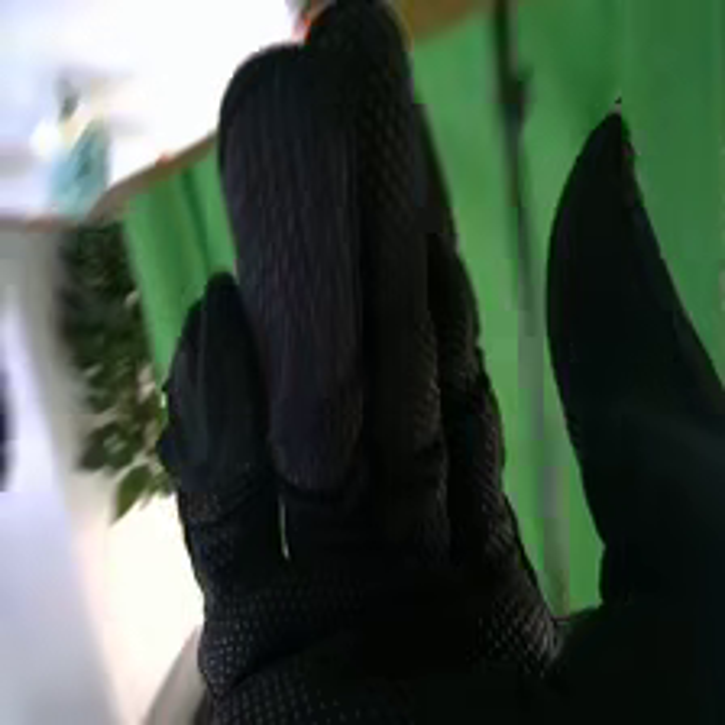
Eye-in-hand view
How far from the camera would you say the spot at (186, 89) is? 0.27 meters.
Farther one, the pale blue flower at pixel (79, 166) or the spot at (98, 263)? The spot at (98, 263).
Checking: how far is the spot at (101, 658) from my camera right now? 2.60 meters.
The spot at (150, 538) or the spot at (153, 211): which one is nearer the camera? The spot at (153, 211).
